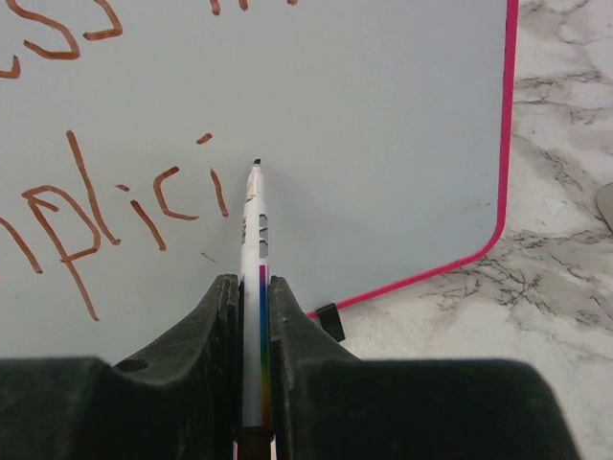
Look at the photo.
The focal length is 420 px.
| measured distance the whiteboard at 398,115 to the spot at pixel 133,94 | 12.8 cm |
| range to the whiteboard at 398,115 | 21.4 cm |
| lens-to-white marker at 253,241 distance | 15.2 cm |
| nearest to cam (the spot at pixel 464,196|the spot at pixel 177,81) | The spot at pixel 177,81 |
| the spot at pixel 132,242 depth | 21.0 cm |
